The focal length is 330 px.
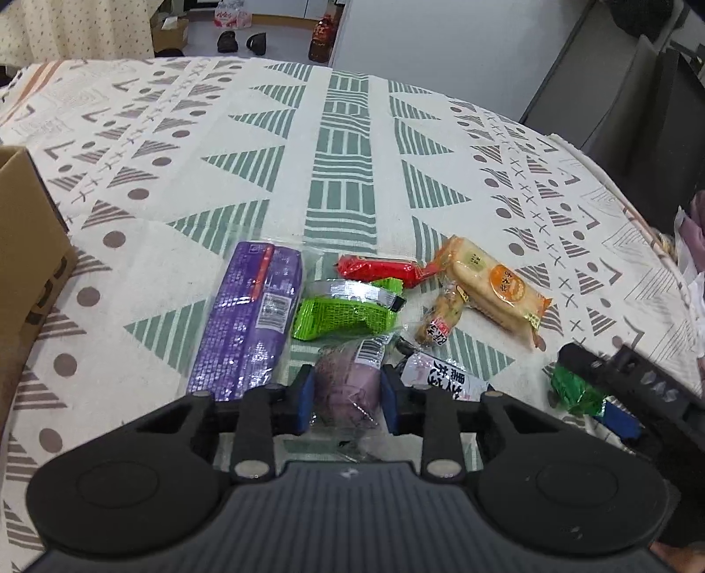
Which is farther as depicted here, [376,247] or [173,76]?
[173,76]

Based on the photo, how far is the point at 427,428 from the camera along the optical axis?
3.05 inches

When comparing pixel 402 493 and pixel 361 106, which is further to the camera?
pixel 361 106

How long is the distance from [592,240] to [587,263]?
0.054 meters

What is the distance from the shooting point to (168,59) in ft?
1.184

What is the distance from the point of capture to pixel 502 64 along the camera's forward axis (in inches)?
41.88

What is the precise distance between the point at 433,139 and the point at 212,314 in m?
0.318

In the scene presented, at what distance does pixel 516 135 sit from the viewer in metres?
0.420

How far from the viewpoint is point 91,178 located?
214 millimetres

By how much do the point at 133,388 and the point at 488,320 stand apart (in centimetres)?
23.6

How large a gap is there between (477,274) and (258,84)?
0.350m

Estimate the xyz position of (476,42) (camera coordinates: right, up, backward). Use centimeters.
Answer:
(53.8, 106.2, -100.4)

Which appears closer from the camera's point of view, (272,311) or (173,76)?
(272,311)

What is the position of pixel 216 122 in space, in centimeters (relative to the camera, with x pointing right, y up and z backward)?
(-13.6, 17.7, -28.4)

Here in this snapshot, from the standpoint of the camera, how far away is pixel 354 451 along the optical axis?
150 millimetres

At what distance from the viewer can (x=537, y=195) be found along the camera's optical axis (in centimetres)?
34.3

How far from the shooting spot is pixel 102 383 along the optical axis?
0.455 ft
